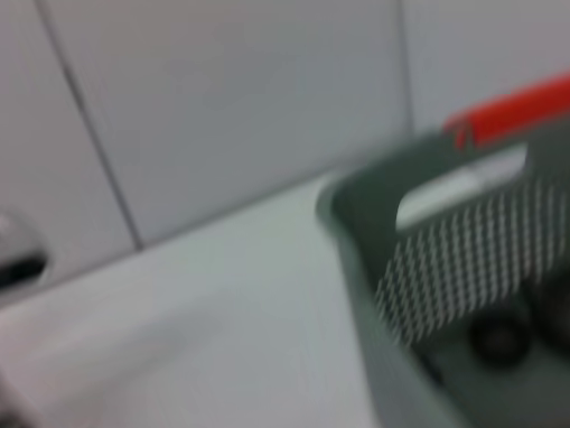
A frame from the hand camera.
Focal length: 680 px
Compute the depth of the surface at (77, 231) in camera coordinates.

29.9 in

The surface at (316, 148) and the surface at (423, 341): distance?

13.3 in

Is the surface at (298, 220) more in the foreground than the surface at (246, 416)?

No

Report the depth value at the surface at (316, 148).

32.1 in

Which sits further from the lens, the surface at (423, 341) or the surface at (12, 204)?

The surface at (12, 204)

